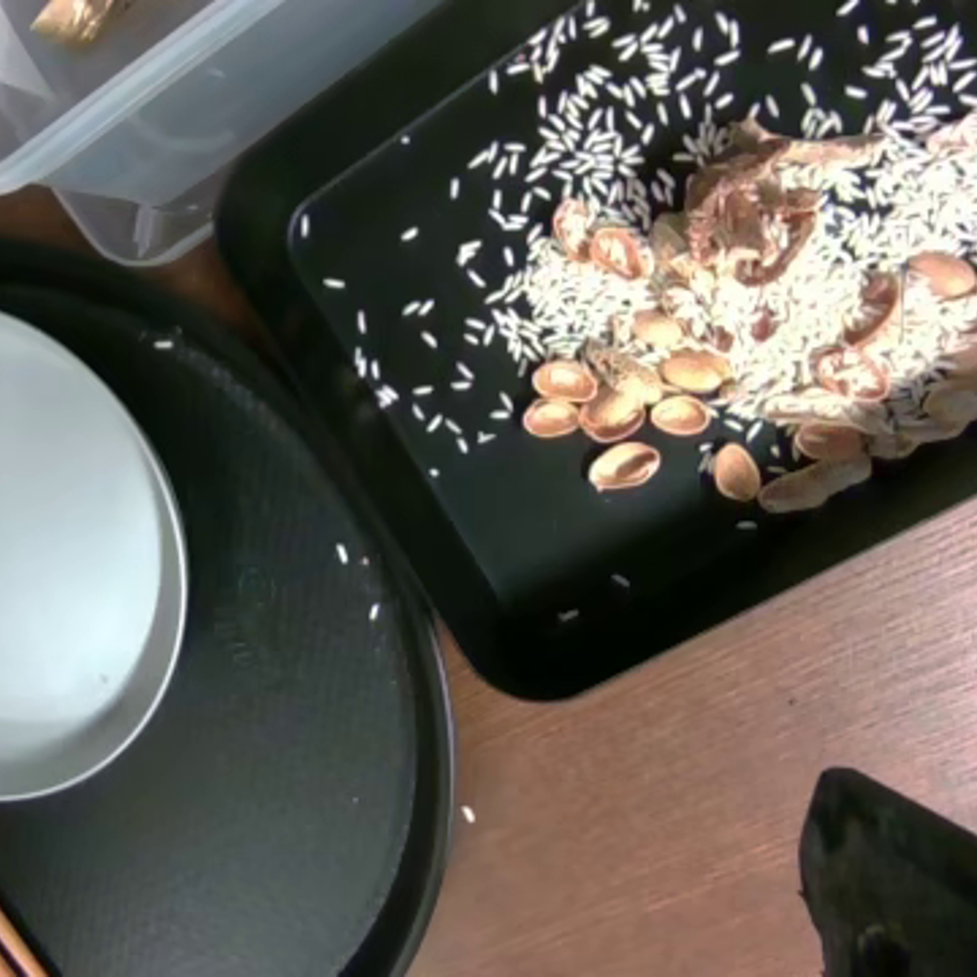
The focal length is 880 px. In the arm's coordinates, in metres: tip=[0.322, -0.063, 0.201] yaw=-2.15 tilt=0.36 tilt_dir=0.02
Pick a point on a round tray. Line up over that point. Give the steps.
Round tray: at (240, 856)
Spot straight below the gripper: (512, 510)
Error right in the picture: about -0.100 m
Error up in the picture: about -0.138 m
Picture right, in the arm's axes = (cos(yaw), sin(yaw)) = (cos(-2.15), sin(-2.15)) = (-0.547, -0.837)
Picture up, in the arm's axes = (-sin(yaw), cos(yaw)) = (0.837, -0.547)
Move = error right * picture right + error up * picture up = -0.100 * (-0.547, -0.837) + (-0.138) * (0.837, -0.547) = (-0.061, 0.159) m
Goal = tip + move = (0.322, -0.063) + (-0.061, 0.159) = (0.261, 0.096) m
Length of the move = sqrt((-0.061)^2 + 0.159^2) = 0.170 m
Already lined up (within 0.02 m)? 0.170 >= 0.02, so no
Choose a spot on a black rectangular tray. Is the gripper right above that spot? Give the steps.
Black rectangular tray: at (571, 573)
Spot straight below the gripper: (512, 510)
Error right in the picture: about 0.020 m
Error up in the picture: about -0.020 m
Picture right, in the arm's axes = (cos(yaw), sin(yaw)) = (cos(-2.15), sin(-2.15)) = (-0.547, -0.837)
Picture up, in the arm's axes = (-sin(yaw), cos(yaw)) = (0.837, -0.547)
Move = error right * picture right + error up * picture up = 0.020 * (-0.547, -0.837) + (-0.020) * (0.837, -0.547) = (-0.028, -0.006) m
Goal = tip + move = (0.322, -0.063) + (-0.028, -0.006) = (0.294, -0.069) m
Length of the move = sqrt((-0.028)^2 + (-0.006)^2) = 0.029 m
Lined up (within 0.02 m)? 0.029 >= 0.02, so no
